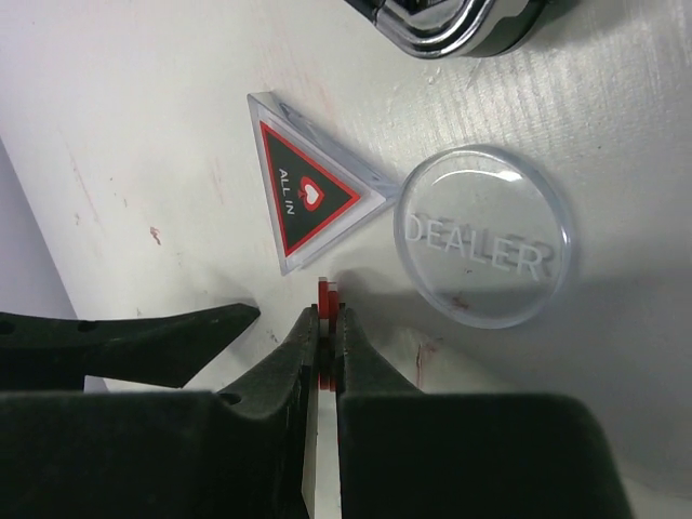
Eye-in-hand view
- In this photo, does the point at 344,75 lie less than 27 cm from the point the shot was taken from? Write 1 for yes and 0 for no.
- 1
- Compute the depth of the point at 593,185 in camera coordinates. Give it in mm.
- 91 mm.
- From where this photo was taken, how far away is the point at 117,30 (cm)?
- 23.8 cm.
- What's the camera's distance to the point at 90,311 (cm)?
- 61.7 cm.
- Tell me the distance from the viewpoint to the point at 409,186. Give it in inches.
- 4.8 in.
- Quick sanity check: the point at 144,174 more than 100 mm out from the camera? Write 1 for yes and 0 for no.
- 1
